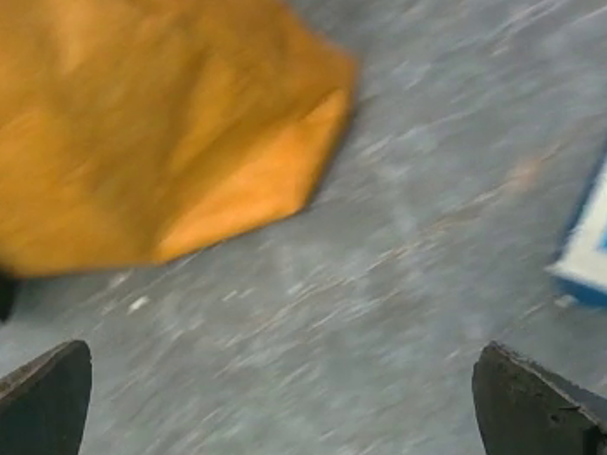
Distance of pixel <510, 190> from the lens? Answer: ~33.4 cm
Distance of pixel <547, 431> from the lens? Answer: ~10.7 cm
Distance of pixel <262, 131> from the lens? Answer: ~36.5 cm
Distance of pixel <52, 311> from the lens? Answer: ~43.7 cm
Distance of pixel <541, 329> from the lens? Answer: ~30.5 cm
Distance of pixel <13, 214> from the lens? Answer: ~33.9 cm
